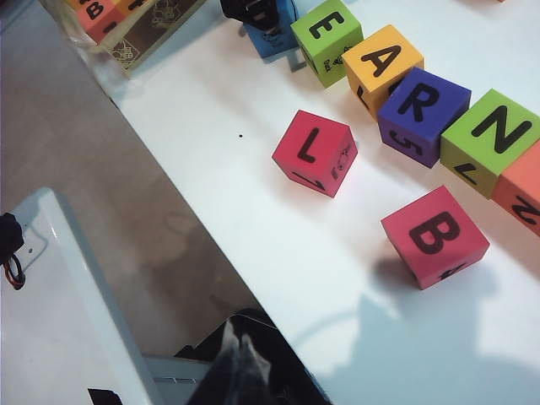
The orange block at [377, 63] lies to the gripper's right.
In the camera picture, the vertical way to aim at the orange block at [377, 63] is up.
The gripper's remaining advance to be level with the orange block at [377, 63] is 28 centimetres.
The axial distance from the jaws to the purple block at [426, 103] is 23 centimetres.
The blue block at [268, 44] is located 39 centimetres from the end effector's fingertips.
